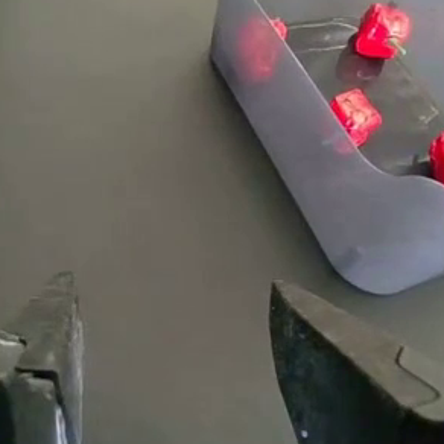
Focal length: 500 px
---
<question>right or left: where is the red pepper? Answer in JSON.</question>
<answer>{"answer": "right"}</answer>
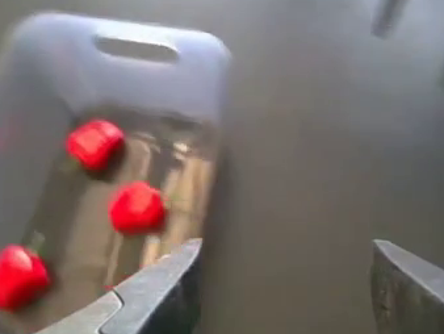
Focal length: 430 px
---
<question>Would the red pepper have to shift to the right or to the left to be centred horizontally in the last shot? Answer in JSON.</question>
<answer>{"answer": "right"}</answer>
